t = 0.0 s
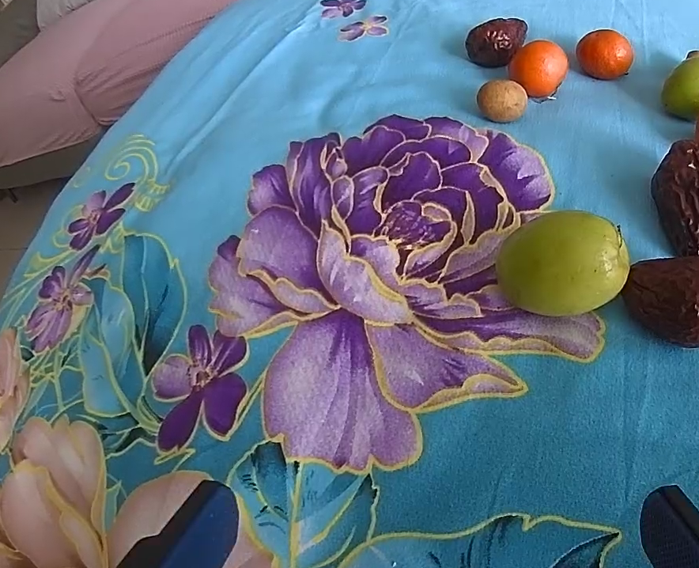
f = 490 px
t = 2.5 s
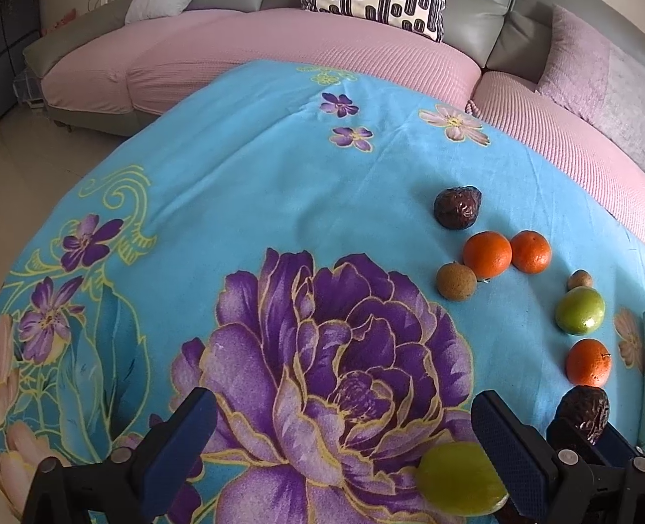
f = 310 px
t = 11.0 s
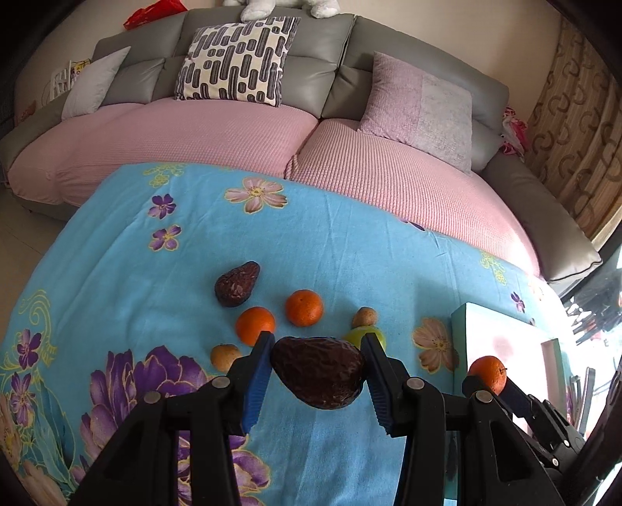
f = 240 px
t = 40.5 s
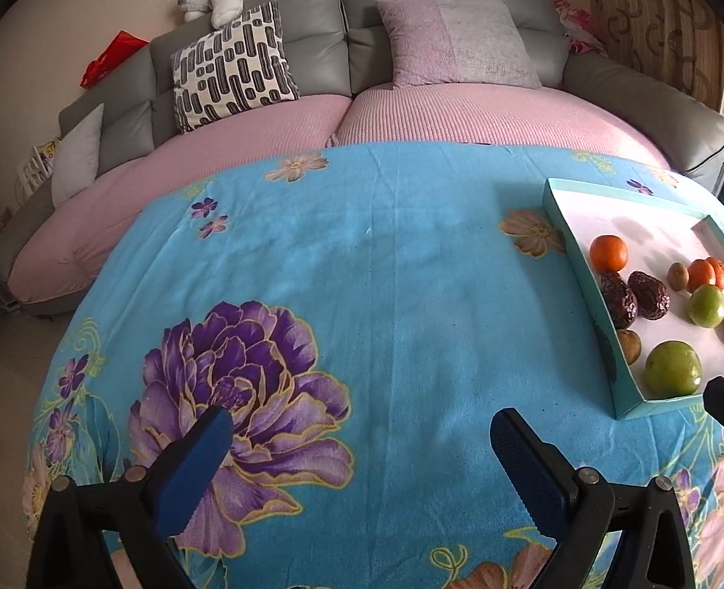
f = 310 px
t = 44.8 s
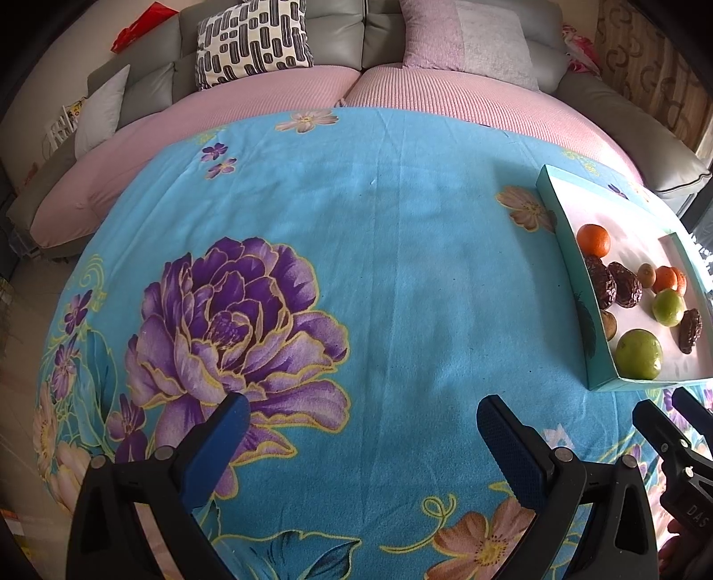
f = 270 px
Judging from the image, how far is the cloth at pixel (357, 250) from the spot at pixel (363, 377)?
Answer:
Around 3.7 inches.
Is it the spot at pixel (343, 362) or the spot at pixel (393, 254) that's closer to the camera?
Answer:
The spot at pixel (343, 362) is closer to the camera.
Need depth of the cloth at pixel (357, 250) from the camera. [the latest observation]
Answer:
The camera is 7.7 inches from the cloth at pixel (357, 250).
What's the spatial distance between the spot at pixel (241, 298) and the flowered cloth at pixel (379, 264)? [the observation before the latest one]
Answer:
It's about 4.7 inches.
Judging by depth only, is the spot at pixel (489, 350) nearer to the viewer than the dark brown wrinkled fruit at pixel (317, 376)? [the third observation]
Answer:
No
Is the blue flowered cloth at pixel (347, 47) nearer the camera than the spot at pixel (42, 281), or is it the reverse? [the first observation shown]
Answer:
The nearer one is the spot at pixel (42, 281).
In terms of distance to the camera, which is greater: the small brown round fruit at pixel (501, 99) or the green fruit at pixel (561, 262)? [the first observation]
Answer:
The small brown round fruit is further away.
